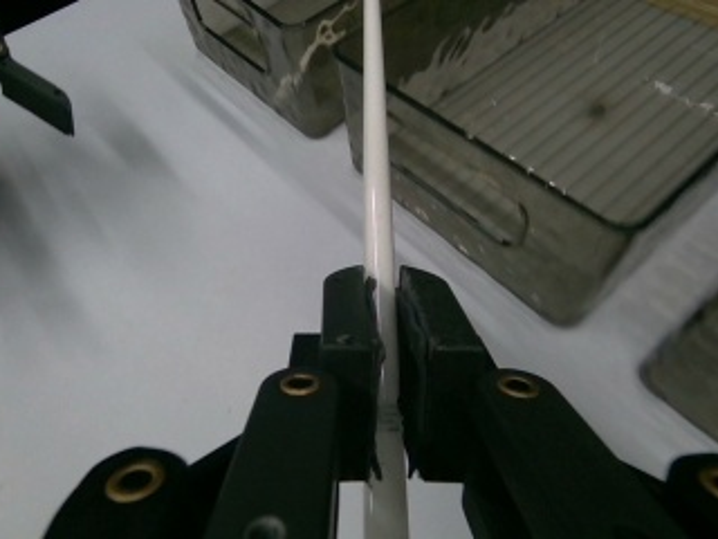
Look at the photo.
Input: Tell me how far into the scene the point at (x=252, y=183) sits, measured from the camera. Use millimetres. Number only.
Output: 290
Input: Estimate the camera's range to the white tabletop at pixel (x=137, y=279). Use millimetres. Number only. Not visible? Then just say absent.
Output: 261
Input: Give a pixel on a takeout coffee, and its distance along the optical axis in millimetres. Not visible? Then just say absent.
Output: absent
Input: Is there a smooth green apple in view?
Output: no
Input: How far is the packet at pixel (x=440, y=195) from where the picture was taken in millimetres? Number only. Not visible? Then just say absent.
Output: absent
